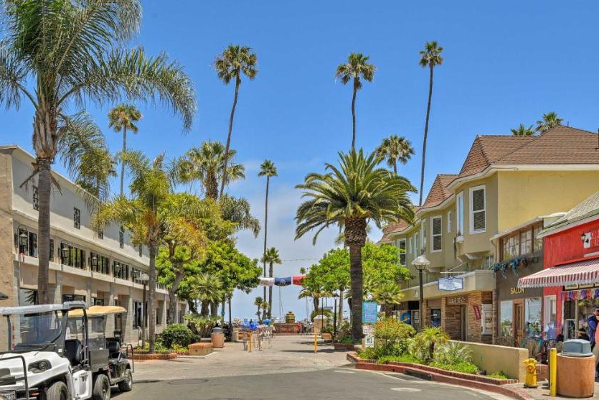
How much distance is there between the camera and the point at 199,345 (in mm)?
32675

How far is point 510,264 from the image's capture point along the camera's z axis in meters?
30.7

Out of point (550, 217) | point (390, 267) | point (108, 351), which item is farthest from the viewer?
point (390, 267)

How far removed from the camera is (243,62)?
65.8m

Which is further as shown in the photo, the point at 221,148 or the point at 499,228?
the point at 221,148

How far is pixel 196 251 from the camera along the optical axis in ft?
113

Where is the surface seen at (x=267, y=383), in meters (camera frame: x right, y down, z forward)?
(-0.84, 4.79, 19.80)

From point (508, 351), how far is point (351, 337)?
2175cm

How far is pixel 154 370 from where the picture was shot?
25.2 metres

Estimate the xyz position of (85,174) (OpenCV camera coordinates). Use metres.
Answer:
(-6.46, -0.78, 22.80)

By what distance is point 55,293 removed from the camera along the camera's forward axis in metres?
32.8

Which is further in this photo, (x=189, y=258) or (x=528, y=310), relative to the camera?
(x=189, y=258)

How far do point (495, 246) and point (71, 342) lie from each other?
75.2 feet

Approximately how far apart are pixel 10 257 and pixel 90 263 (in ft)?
42.2

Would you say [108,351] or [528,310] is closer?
[108,351]

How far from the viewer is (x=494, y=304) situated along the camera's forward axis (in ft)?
110

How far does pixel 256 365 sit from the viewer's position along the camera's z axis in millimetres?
27862

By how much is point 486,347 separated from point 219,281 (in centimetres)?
3197

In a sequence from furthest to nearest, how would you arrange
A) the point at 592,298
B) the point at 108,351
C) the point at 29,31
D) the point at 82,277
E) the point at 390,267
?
the point at 390,267
the point at 82,277
the point at 592,298
the point at 29,31
the point at 108,351

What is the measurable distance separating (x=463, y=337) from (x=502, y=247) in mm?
10028

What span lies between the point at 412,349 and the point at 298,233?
17.4 meters

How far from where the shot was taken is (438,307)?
4974cm

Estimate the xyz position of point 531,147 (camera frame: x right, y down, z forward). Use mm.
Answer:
(10048, -2271, 33413)
